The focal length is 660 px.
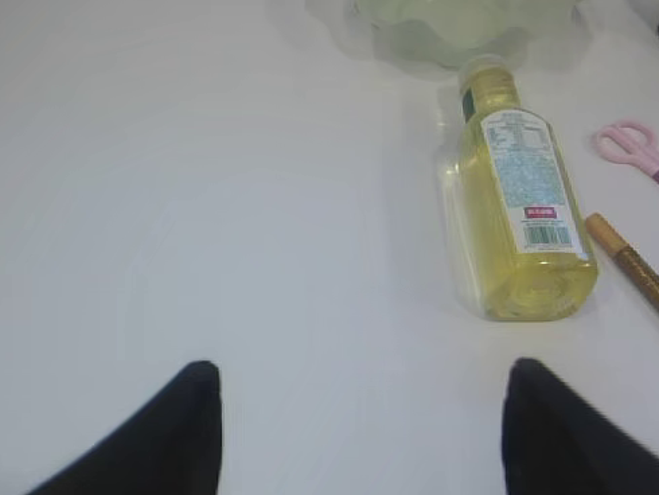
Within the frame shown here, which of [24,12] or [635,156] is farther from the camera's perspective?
[24,12]

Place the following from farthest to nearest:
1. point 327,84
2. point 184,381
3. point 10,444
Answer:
point 327,84
point 10,444
point 184,381

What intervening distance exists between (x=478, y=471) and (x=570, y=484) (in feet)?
0.935

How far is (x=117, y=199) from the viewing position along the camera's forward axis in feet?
1.506

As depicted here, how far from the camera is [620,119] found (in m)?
0.528

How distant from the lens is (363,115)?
51.9 cm

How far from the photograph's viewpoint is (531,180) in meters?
0.397

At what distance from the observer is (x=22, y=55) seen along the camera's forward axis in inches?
21.48

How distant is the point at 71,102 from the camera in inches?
20.28

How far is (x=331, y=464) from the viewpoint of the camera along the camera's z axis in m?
0.355

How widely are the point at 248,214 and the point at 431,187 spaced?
0.133 meters

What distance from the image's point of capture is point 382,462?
35.7 cm

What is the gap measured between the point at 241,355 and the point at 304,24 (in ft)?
1.077

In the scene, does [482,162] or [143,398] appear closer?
[143,398]

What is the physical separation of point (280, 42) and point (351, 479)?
37.5 cm

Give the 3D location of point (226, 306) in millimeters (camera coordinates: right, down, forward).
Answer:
(-63, 36, 411)

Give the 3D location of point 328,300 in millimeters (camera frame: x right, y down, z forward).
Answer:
(0, 33, 415)
